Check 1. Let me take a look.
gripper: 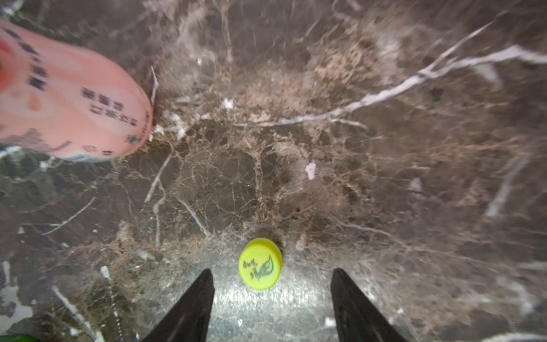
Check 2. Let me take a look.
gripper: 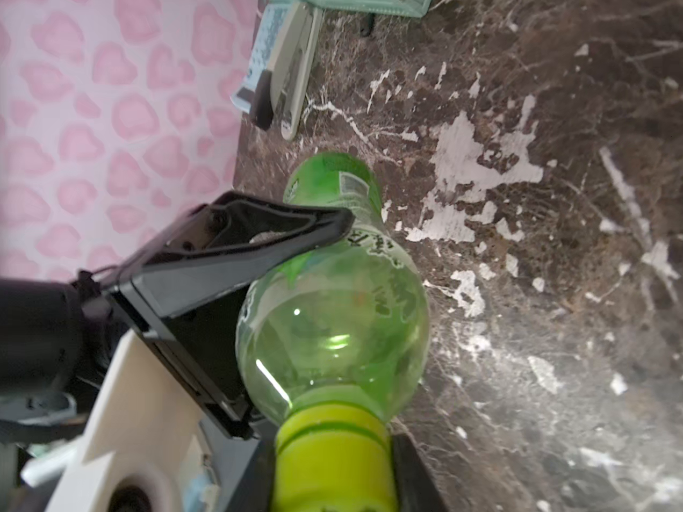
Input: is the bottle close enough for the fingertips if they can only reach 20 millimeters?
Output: No.
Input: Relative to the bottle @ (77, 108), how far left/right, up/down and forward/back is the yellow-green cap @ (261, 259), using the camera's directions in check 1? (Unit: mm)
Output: Right 95 millimeters, down 87 millimeters, forward 31 millimeters.
